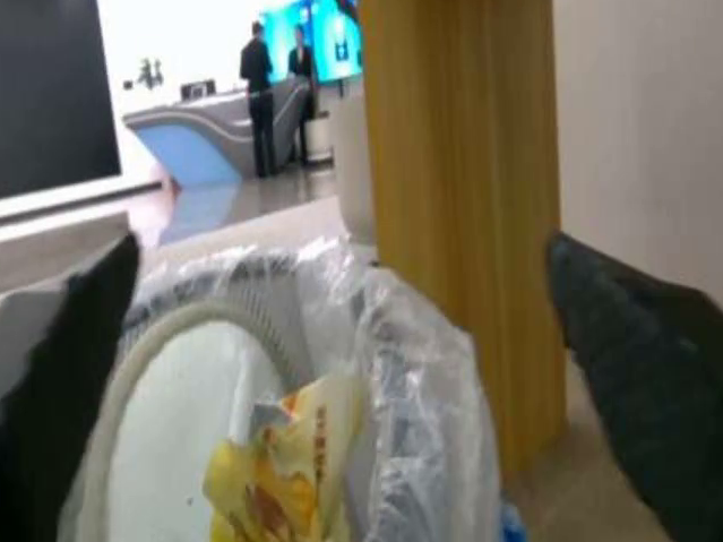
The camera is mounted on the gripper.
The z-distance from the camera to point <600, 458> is 85.5 cm.
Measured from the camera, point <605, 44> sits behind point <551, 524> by 34.4 cm.
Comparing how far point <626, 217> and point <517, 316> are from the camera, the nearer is point <517, 316>.
